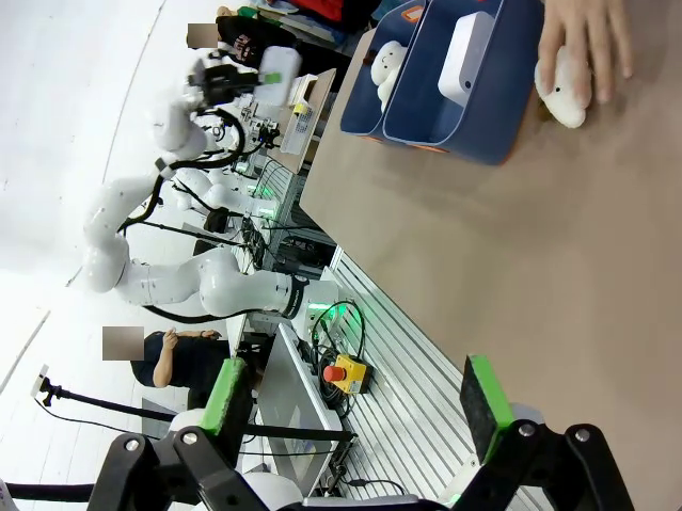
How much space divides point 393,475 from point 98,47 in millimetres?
4482

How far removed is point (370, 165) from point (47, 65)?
170.29 inches

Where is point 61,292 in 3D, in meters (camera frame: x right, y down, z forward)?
(-3.003, 0.387, 3.372)

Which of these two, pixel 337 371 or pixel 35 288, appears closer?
pixel 337 371

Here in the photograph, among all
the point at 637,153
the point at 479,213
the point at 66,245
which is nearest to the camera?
the point at 637,153

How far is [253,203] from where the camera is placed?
2087 mm

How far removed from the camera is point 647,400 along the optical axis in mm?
226

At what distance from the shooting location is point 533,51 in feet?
1.333

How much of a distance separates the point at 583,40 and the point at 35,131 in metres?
4.733

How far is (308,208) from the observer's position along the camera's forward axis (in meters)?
1.109

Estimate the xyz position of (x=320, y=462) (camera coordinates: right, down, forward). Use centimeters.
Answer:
(-4.9, 49.7, 83.7)

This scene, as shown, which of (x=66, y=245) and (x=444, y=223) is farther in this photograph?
(x=66, y=245)

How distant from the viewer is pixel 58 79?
3.048 metres

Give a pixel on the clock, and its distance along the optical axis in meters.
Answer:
(470, 48), 0.431 meters

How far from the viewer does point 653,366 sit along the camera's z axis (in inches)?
9.06

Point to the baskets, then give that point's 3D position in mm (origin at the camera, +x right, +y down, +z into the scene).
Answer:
(470, 132), at (149, -143, 416)

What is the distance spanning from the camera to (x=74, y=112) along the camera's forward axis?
3.245m

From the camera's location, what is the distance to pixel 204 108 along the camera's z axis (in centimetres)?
79.8

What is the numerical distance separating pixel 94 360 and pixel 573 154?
3.512 m
